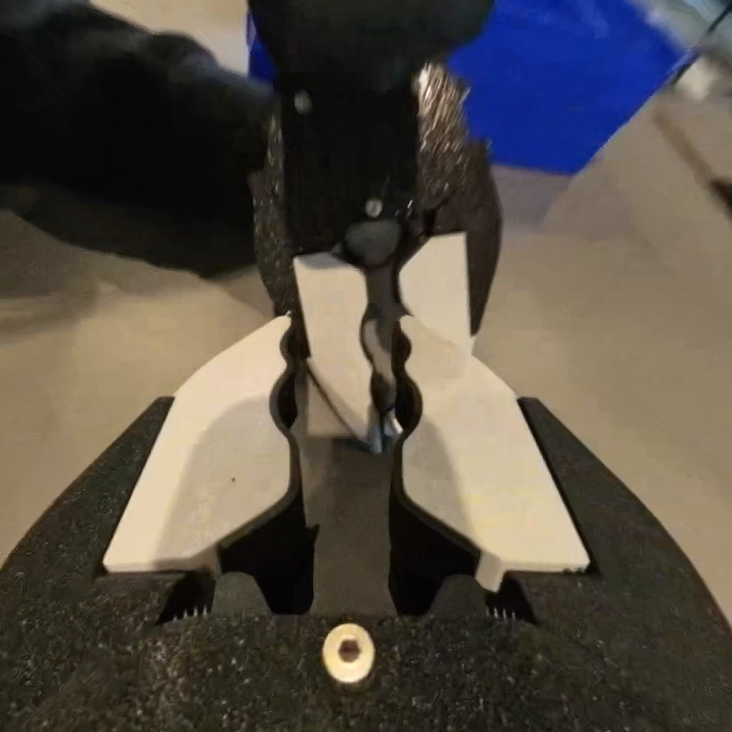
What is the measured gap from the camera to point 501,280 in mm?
286

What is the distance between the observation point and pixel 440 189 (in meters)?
0.153

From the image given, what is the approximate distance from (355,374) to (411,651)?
0.427 ft

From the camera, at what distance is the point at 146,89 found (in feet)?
0.630

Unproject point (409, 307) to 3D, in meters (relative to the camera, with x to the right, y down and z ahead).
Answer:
(0.016, -0.024, 0.168)

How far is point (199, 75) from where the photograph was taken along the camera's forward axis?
0.194 metres

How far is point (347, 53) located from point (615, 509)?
0.288 feet

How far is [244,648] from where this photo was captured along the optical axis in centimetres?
4.9

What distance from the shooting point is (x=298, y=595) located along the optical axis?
163 millimetres

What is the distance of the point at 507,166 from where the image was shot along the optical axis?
0.362 metres

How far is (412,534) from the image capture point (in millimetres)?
72

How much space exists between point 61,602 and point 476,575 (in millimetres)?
57

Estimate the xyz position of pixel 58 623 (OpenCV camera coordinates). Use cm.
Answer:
(-3.9, 3.3, 5.4)

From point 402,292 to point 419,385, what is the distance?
0.077m

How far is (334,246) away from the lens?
0.163 m

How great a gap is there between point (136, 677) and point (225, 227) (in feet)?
0.783

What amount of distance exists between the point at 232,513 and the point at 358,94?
0.457 feet

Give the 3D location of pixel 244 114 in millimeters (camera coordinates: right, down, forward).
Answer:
(-58, -120, 198)
